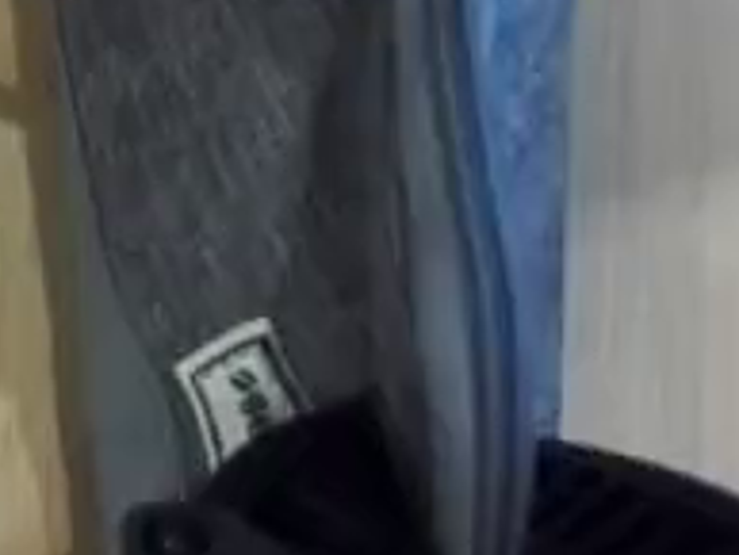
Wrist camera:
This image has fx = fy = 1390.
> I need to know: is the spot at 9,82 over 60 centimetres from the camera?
No
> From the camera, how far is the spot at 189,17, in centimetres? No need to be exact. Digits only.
22
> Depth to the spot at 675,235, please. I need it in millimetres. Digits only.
329
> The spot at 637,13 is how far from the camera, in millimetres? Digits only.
353
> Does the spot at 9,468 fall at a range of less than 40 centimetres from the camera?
Yes
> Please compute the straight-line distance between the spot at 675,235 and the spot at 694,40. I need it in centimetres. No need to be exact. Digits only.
5
